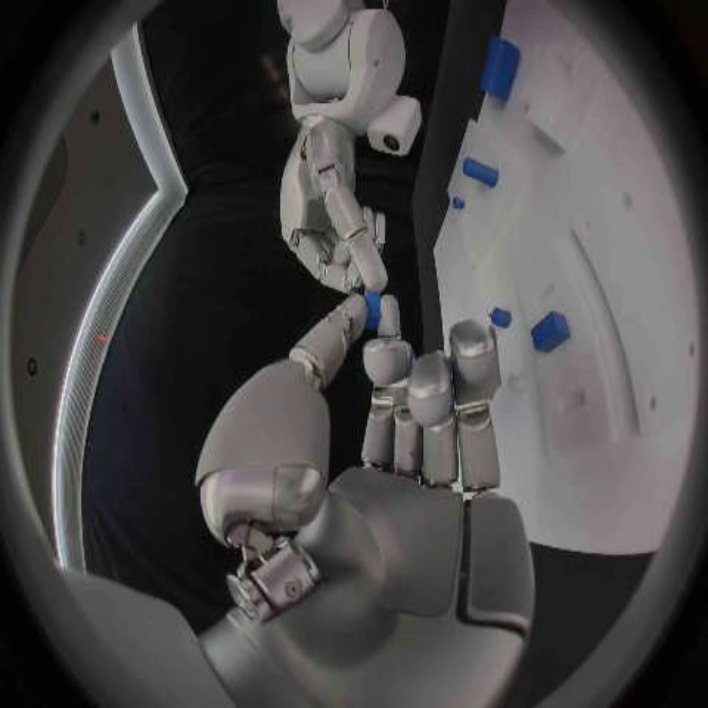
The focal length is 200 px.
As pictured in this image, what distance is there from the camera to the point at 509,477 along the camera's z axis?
13.0 centimetres

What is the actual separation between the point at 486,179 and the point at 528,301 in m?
0.112

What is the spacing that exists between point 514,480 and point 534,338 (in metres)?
0.099

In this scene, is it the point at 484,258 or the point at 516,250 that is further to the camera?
the point at 484,258

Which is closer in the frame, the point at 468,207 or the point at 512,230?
the point at 512,230

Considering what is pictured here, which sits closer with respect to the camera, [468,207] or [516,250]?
[516,250]

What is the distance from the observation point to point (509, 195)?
136 millimetres

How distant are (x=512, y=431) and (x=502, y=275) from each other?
0.402 ft

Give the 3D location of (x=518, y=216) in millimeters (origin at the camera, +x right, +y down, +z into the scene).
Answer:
(151, -102, 131)

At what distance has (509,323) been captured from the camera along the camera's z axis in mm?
154

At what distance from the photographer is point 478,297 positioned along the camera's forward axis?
8.36 inches

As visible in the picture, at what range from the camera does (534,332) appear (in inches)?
3.97

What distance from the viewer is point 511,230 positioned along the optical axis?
143mm

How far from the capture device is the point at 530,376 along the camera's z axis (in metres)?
0.124

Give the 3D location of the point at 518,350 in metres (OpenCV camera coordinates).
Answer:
(0.142, -0.002, 0.140)

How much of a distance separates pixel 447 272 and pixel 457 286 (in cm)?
5.3

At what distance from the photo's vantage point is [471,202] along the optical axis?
207 millimetres

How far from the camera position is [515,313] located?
0.146m

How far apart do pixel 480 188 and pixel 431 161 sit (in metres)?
0.342

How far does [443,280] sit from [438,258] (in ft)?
0.164

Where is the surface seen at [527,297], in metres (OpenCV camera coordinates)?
(0.144, -0.038, 0.129)
